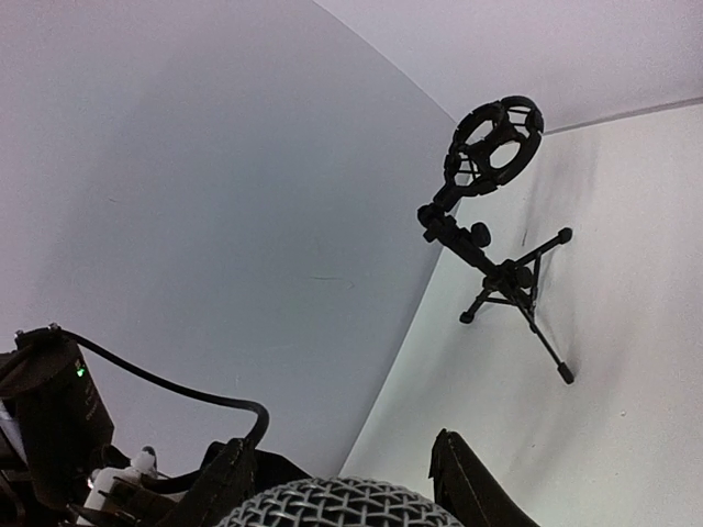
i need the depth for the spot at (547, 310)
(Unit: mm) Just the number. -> 379
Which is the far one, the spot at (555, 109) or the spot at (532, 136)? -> spot at (555, 109)
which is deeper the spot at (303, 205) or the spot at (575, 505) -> spot at (303, 205)
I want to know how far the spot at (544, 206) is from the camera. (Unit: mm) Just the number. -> 452
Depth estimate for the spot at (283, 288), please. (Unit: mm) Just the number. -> 480
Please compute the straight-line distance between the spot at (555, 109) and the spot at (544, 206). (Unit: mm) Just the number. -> 167
